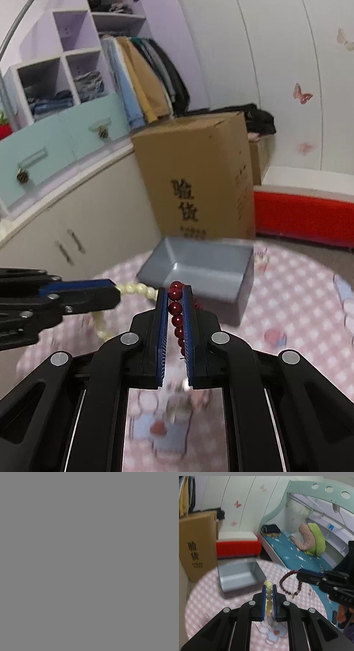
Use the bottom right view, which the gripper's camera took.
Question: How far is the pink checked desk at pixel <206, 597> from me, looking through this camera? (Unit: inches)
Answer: 8.3 inches

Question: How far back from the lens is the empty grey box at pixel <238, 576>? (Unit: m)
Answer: 0.315 metres

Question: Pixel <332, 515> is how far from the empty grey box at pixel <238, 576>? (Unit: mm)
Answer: 2099 millimetres

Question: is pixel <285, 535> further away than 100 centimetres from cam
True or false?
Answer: true

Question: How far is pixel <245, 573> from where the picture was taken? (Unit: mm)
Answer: 335 millimetres

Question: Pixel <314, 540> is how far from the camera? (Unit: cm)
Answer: 127.9 centimetres

